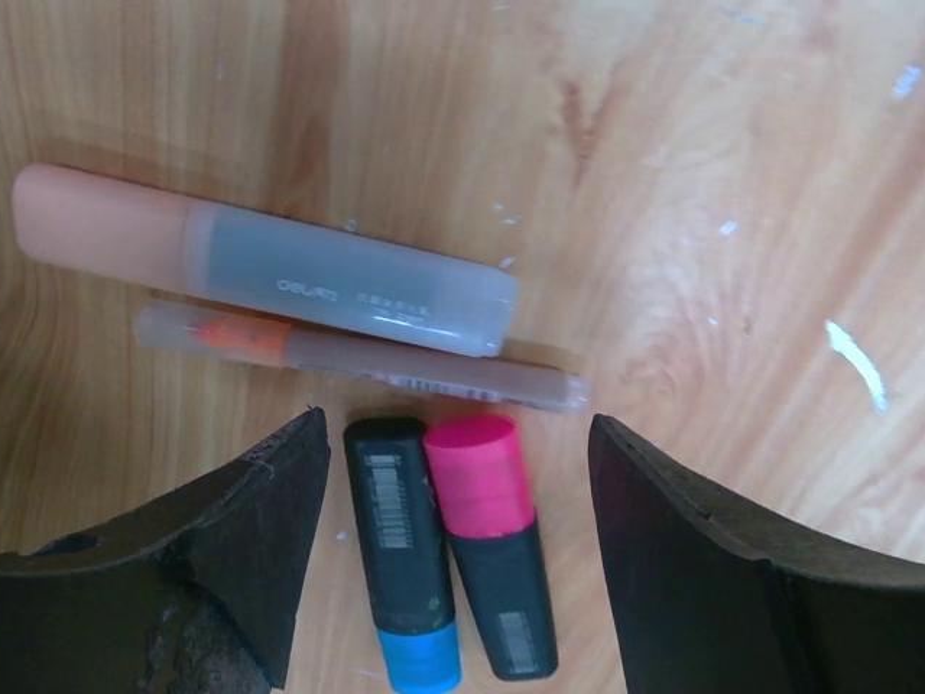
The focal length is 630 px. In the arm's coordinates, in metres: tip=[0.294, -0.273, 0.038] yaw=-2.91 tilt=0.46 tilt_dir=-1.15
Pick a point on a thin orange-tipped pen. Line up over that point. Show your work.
Thin orange-tipped pen: at (362, 354)
Where the gripper would land: (464, 391)
Error right in the image ≈ -0.028 m
Error up in the image ≈ 0.009 m
Image right, in the arm's axes = (cos(yaw), sin(yaw)) = (cos(-2.91), sin(-2.91)) = (-0.973, -0.230)
Image up, in the arm's axes = (-sin(yaw), cos(yaw)) = (0.230, -0.973)
Move = error right × image right + error up × image up = -0.028 × (-0.973, -0.230) + 0.009 × (0.230, -0.973) = (0.029, -0.002) m
Target = tip + move = (0.294, -0.273) + (0.029, -0.002) = (0.323, -0.275) m
Distance to move = √(0.029² + (-0.002)²) = 0.029 m
Lined up already (within 0.02 m)? 0.029 ≥ 0.02, so no
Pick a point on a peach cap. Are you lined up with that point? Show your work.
Peach cap: at (107, 226)
Where the gripper would land: (464, 391)
Error right in the image ≈ -0.082 m
Error up in the image ≈ 0.043 m
Image right, in the arm's axes = (cos(yaw), sin(yaw)) = (cos(-2.91), sin(-2.91)) = (-0.973, -0.230)
Image up, in the arm's axes = (-sin(yaw), cos(yaw)) = (0.230, -0.973)
Move = error right × image right + error up × image up = -0.082 × (-0.973, -0.230) + 0.043 × (0.230, -0.973) = (0.090, -0.023) m
Target = tip + move = (0.294, -0.273) + (0.090, -0.023) = (0.384, -0.296) m
Distance to move = √(0.090² + (-0.023)²) = 0.093 m
Lined up (within 0.02 m)? 0.093 ≥ 0.02, so no
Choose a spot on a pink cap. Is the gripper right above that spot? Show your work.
Pink cap: at (480, 474)
Where the gripper would land: (464, 391)
Error right in the image ≈ 0.005 m
Error up in the image ≈ -0.023 m
Image right, in the arm's axes = (cos(yaw), sin(yaw)) = (cos(-2.91), sin(-2.91)) = (-0.973, -0.230)
Image up, in the arm's axes = (-sin(yaw), cos(yaw)) = (0.230, -0.973)
Move = error right × image right + error up × image up = 0.005 × (-0.973, -0.230) + (-0.023) × (0.230, -0.973) = (-0.010, 0.021) m
Target = tip + move = (0.294, -0.273) + (-0.010, 0.021) = (0.284, -0.252) m
Distance to move = √((-0.010)² + 0.021²) = 0.023 m
Lined up (within 0.02 m)? 0.023 ≥ 0.02, so no
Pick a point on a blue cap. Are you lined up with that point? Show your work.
Blue cap: at (422, 662)
Where the gripper would land: (464, 391)
Error right in the image ≈ -0.012 m
Error up in the image ≈ -0.101 m
Image right, in the arm's axes = (cos(yaw), sin(yaw)) = (cos(-2.91), sin(-2.91)) = (-0.973, -0.230)
Image up, in the arm's axes = (-sin(yaw), cos(yaw)) = (0.230, -0.973)
Move = error right × image right + error up × image up = -0.012 × (-0.973, -0.230) + (-0.101) × (0.230, -0.973) = (-0.012, 0.101) m
Target = tip + move = (0.294, -0.273) + (-0.012, 0.101) = (0.282, -0.172) m
Distance to move = √((-0.012)² + 0.101²) = 0.102 m
Lined up (within 0.02 m)? 0.102 ≥ 0.02, so no
